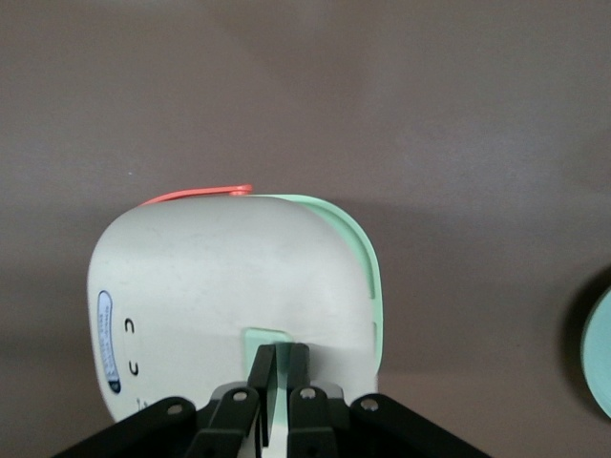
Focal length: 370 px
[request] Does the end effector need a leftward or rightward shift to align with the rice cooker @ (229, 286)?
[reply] Pretty sure it's left.
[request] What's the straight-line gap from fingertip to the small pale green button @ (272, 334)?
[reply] 0.5 inches in a straight line.
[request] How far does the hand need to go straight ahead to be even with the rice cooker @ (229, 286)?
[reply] About 0.6 inches along the axis.
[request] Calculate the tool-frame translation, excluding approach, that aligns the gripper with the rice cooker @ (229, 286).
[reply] Shift 1.0 inches left and 1.0 inches up.
